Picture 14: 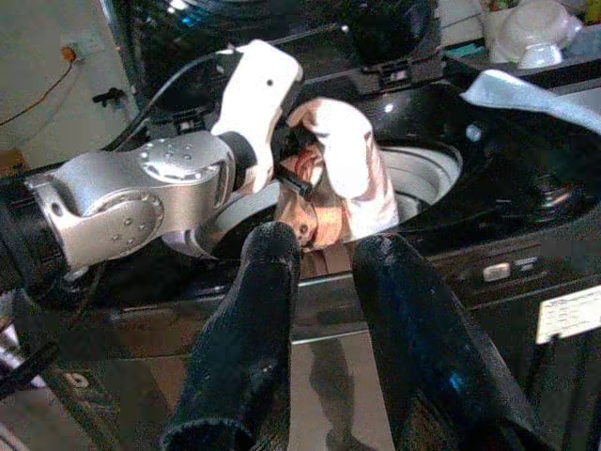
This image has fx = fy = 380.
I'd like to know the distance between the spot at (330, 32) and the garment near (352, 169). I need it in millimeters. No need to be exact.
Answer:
296 millimeters
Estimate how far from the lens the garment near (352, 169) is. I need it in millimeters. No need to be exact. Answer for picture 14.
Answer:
329 millimeters
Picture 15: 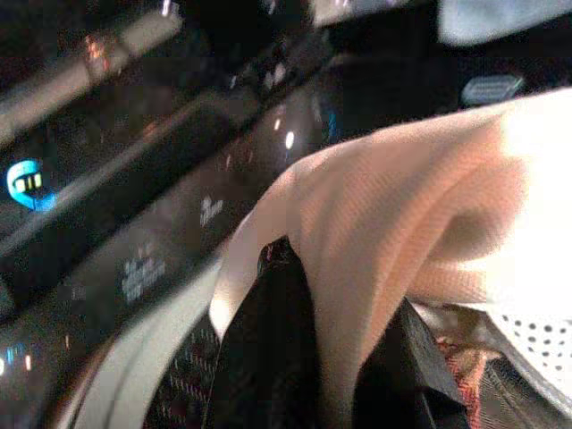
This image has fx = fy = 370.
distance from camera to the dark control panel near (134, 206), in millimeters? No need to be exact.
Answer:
286 millimeters
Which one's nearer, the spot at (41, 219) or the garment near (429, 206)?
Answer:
The garment near (429, 206)
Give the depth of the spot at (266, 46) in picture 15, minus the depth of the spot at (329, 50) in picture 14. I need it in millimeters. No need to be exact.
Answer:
-251 millimeters
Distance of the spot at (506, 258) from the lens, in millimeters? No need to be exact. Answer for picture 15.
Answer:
68 millimeters
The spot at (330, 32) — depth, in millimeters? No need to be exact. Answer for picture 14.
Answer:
527 millimeters
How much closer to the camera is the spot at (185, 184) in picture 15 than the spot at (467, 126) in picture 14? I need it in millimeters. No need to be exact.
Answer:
186 millimeters
